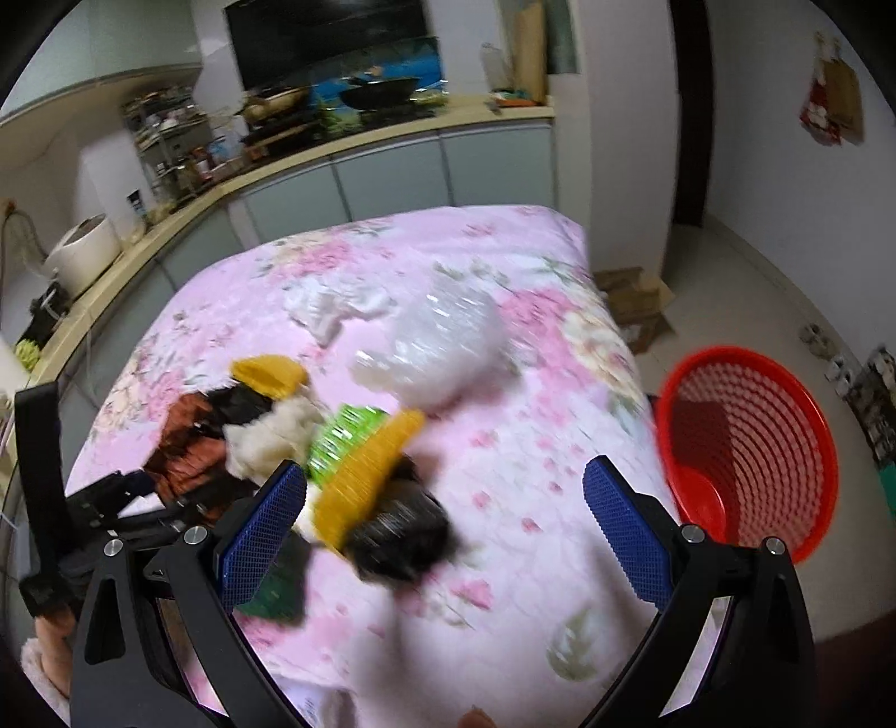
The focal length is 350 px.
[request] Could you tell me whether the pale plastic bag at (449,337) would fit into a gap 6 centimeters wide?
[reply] No.
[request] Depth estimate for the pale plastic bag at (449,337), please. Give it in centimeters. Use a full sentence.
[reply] The estimated depth of the pale plastic bag at (449,337) from the camera is 19.7 centimeters.
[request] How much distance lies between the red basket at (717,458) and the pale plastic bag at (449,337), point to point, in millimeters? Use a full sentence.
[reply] The pale plastic bag at (449,337) lies at a distance from the red basket at (717,458) of about 356 millimeters.
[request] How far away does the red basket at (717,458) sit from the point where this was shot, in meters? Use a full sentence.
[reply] Measured from the camera, the red basket at (717,458) is 0.301 meters away.
